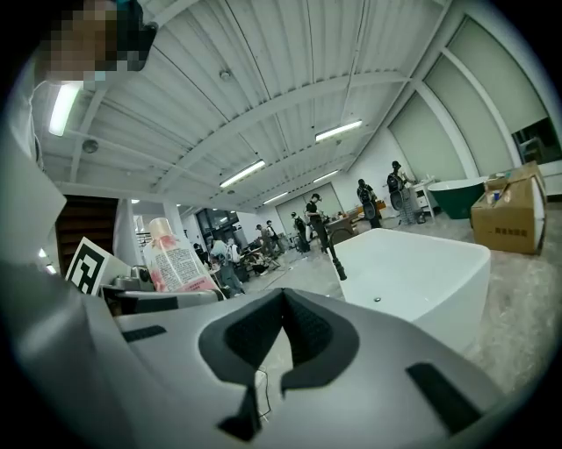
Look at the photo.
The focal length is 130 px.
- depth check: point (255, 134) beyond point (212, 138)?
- Yep.
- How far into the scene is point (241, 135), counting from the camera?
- 2.25 meters.
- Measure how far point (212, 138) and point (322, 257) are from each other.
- 3.69 meters.
